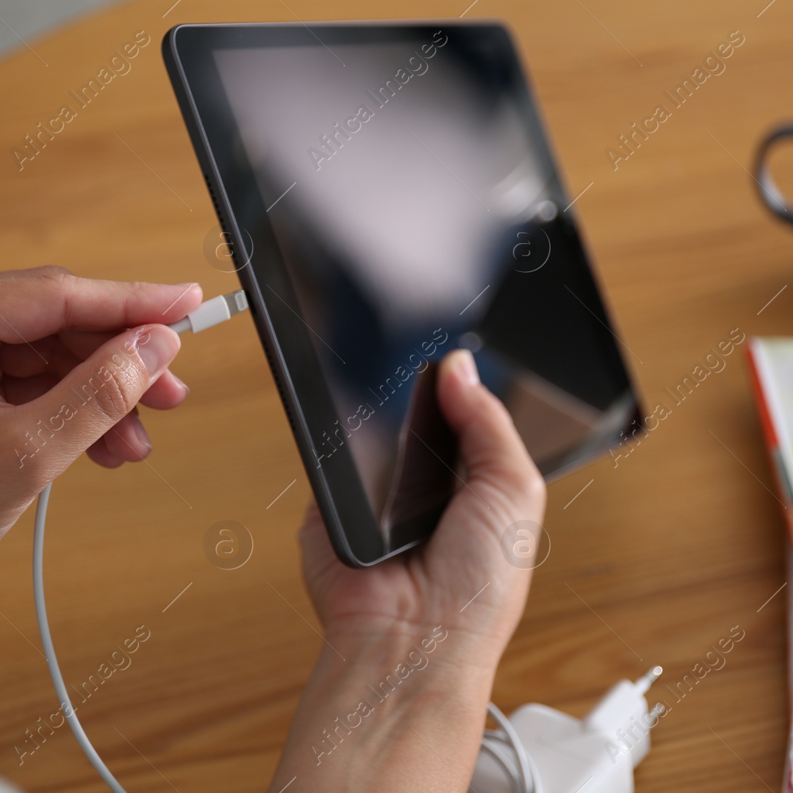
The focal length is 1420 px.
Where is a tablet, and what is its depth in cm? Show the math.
Pixel: (400, 256)
Opposite edges: (296, 23), (548, 475)
Span in pixels = sqrt((548 - 296)**2 + (475 - 23)**2) = 518 px
Physical span ~ 19.2 cm
Distance = focal length * physical span / span in pixels = 1420 * 19.2 / 518 = 52.6 cm
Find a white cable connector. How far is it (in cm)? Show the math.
Pixel: (212, 313)
Opposite edges: (172, 329), (245, 297)
Span in pixels = sqrt((245 - 172)**2 + (329 - 297)**2) = 80 px
Physical span ~ 2.9 cm
Distance = focal length * physical span / span in pixels = 1420 * 2.9 / 80 = 51.5 cm
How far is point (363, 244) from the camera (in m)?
0.516
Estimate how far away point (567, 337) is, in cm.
57.0
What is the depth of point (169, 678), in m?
0.498
